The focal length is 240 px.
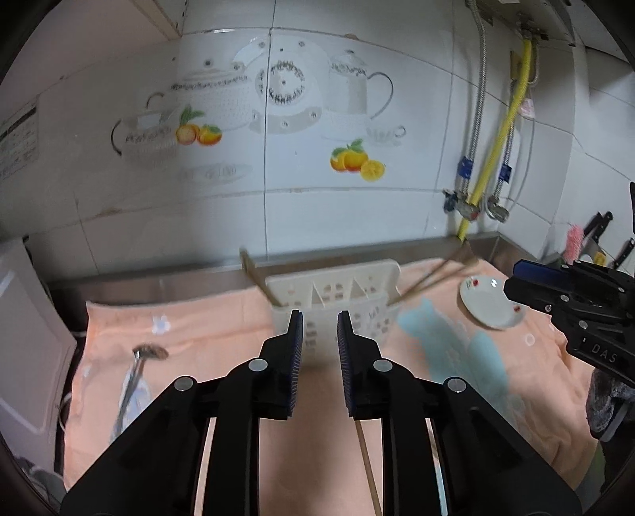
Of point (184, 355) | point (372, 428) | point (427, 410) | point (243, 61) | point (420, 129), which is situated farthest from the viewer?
point (420, 129)

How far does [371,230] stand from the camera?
445mm

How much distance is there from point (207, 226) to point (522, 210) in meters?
0.75

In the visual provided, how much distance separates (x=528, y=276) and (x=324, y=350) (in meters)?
0.27

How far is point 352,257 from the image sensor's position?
43.2 cm

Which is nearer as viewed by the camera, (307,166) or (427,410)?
(427,410)

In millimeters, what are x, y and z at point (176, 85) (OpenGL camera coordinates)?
(-187, 223, -220)

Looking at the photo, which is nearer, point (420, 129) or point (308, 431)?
point (308, 431)

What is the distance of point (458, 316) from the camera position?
17.98 inches

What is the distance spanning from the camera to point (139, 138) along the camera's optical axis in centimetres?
23.8

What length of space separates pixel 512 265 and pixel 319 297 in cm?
58.6

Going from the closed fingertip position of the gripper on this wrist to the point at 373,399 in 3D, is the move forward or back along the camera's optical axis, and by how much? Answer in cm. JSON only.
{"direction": "back", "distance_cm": 6.4}

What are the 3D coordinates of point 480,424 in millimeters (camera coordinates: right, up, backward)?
(48, -50, -48)

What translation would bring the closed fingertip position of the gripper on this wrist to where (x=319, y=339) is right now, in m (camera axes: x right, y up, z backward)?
(0.000, -0.073, -0.177)

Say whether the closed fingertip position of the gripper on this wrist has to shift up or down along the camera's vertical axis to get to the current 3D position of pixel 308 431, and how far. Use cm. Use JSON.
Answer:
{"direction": "down", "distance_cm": 19.3}

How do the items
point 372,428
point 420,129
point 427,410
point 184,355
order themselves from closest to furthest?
point 427,410, point 372,428, point 184,355, point 420,129

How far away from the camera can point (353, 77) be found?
28.6 centimetres

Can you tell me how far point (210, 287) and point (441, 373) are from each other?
1.344 feet

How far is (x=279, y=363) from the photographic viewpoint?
8.2 cm

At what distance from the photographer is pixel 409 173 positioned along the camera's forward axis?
0.40 m

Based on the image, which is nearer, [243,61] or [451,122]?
[243,61]

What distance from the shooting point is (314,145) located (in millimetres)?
330

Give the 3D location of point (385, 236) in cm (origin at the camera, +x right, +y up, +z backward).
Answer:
(12.8, 3.9, -46.4)

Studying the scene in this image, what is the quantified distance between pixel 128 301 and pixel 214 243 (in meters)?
0.20

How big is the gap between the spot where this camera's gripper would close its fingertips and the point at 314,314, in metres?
0.15

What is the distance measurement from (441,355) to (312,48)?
533mm

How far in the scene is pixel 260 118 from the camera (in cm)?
28.6
